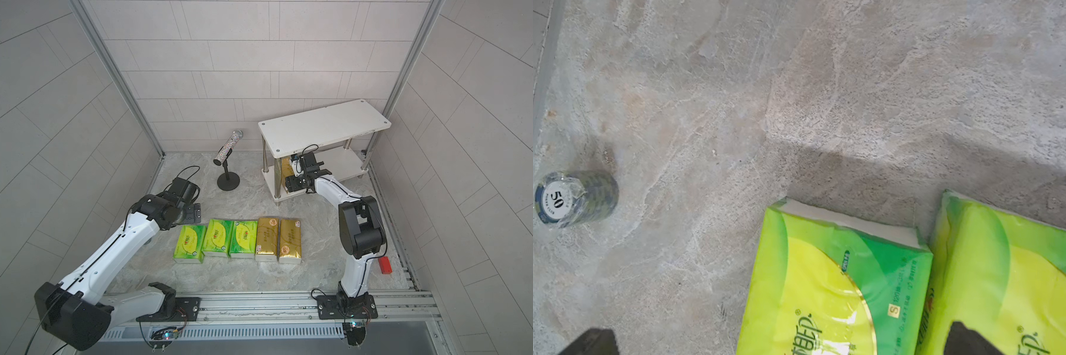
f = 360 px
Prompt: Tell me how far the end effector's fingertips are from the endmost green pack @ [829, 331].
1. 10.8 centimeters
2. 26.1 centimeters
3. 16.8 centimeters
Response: 1

